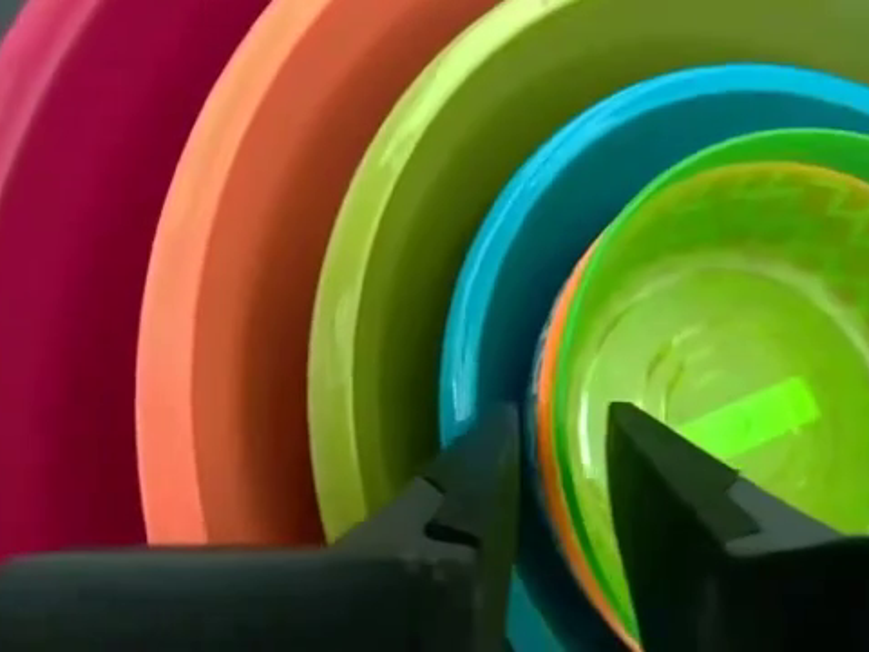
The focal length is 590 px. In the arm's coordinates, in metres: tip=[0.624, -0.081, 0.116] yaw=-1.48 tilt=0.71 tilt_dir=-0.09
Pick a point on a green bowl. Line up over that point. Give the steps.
Green bowl: at (790, 319)
Where the gripper would land: (553, 429)
Error right in the picture: about 0.066 m
Error up in the picture: about 0.031 m
Picture right, in the arm's axes = (cos(yaw), sin(yaw)) = (cos(-1.48), sin(-1.48)) = (0.091, -0.996)
Picture up, in the arm's axes = (-sin(yaw), cos(yaw)) = (0.996, 0.091)
Move = error right * picture right + error up * picture up = 0.066 * (0.091, -0.996) + 0.031 * (0.996, 0.091) = (0.037, -0.063) m
Goal = tip + move = (0.624, -0.081) + (0.037, -0.063) = (0.661, -0.144) m
Distance to move = sqrt(0.037^2 + (-0.063)^2) = 0.073 m
Lined up to begin with (within 0.02 m)? 0.073 >= 0.02, so no
